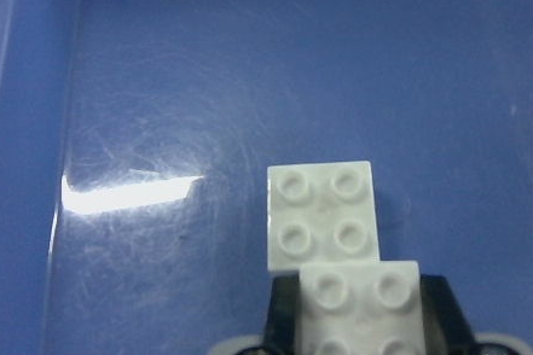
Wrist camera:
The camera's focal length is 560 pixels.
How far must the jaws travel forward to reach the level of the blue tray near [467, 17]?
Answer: 6.8 centimeters
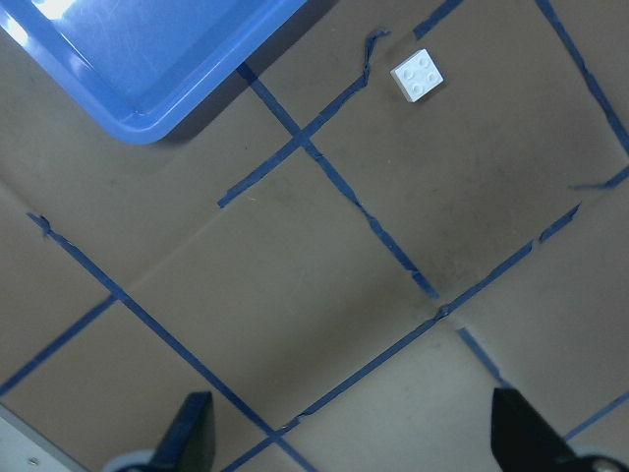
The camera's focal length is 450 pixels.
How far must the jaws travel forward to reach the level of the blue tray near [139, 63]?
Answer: 25.4 centimeters
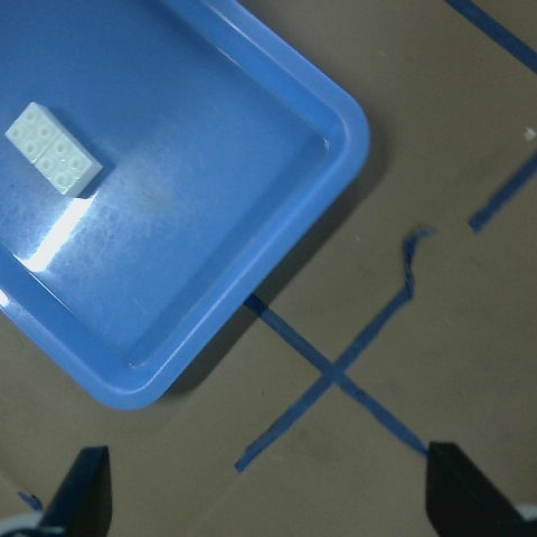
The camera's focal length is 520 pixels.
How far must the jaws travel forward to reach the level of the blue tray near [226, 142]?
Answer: 22.1 centimeters
